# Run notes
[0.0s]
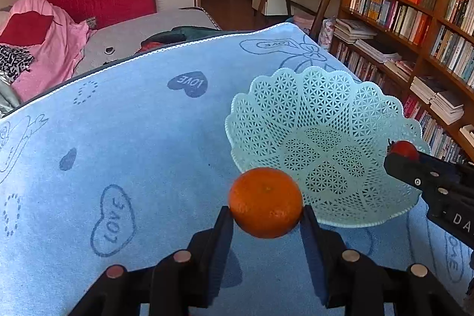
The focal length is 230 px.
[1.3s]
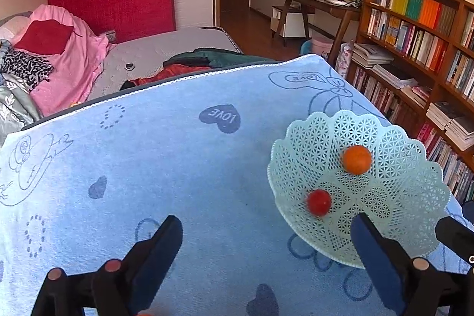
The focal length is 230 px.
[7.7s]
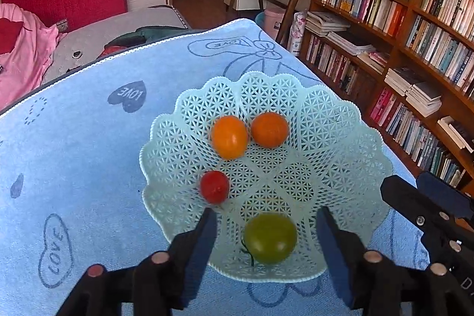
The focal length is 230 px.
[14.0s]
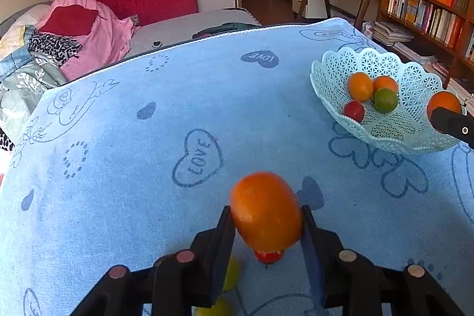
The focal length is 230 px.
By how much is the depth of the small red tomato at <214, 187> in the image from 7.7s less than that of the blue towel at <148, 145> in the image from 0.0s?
6.4 centimetres
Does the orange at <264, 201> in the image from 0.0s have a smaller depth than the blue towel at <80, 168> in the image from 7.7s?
Yes
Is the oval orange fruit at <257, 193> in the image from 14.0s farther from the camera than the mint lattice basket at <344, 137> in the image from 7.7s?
No
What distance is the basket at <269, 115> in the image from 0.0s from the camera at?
Approximately 27.4 centimetres
